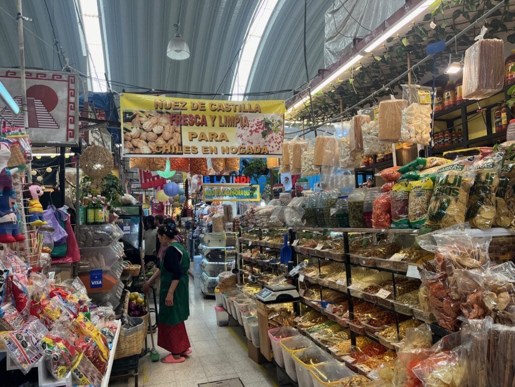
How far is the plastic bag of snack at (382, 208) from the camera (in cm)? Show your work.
Opposite edges: (382, 193), (382, 228)
Real span ≈ 26.4 cm
Apparent span = 228 − 193 = 35 px
Focal length ≈ 370 px
Distance = focal length × real span ÷ apparent span = 370 × 26.4 ÷ 35 = 279.1 cm
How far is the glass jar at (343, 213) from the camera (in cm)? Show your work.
Opposite edges: (341, 196), (343, 227)
Real span ≈ 28.8 cm
Apparent span = √((343 − 341)² + (227 − 196)²) = 31 px
Distance = focal length × real span ÷ apparent span = 370 × 28.8 ÷ 31 = 343.7 cm
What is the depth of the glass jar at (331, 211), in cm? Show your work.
Opposite edges: (331, 190), (329, 227)
Real span ≈ 35.5 cm
Apparent span = √((331 − 329)² + (227 − 190)²) = 37 px
Distance = focal length × real span ÷ apparent span = 370 × 35.5 ÷ 37 = 355.0 cm
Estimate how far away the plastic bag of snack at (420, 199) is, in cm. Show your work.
Opposite edges: (424, 177), (415, 228)
Real span ≈ 33.4 cm
Apparent span = √((424 − 415)² + (228 − 177)²) = 52 px
Distance = focal length × real span ÷ apparent span = 370 × 33.4 ÷ 52 = 237.7 cm
